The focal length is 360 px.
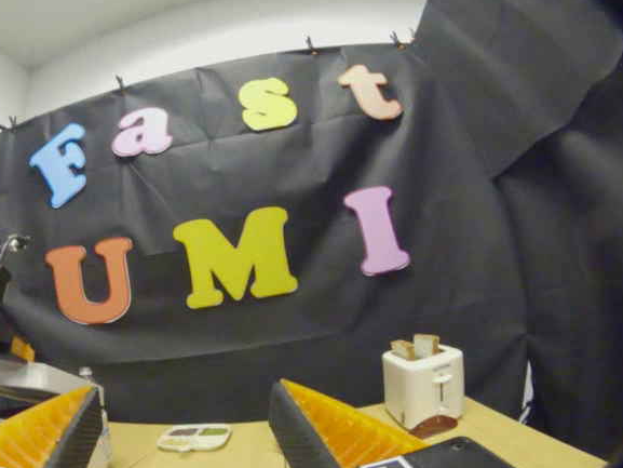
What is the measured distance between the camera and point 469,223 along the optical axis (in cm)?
113.5

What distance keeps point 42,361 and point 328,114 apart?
143.7 cm

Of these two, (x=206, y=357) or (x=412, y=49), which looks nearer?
(x=206, y=357)

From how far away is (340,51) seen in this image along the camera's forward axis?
4.507 feet

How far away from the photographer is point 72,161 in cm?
105.3

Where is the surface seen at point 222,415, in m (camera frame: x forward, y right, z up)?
(0.933, -0.232, -0.650)

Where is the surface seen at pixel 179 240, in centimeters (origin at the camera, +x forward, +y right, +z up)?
(105.0, -42.0, -2.3)

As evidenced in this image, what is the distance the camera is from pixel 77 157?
1.063 meters

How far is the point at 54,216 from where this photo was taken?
3.280 feet

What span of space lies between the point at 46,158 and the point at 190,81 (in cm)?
69.7

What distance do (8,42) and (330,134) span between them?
8.594 feet

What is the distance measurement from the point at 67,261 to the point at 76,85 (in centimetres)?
160.2

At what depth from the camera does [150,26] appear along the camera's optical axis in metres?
1.887

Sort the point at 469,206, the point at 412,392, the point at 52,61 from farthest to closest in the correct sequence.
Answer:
the point at 52,61
the point at 469,206
the point at 412,392

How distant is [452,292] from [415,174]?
1.509ft

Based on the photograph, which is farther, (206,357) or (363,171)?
(363,171)

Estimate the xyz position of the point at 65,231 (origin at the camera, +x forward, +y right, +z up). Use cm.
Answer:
(98.9, -85.2, 1.8)

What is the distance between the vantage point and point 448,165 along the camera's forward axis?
1.196 meters

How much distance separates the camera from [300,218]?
112.1 cm

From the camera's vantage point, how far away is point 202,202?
3.584 feet

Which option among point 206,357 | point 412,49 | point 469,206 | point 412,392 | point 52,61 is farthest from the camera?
point 52,61

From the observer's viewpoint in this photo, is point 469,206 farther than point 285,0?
No

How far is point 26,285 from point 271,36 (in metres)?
2.054
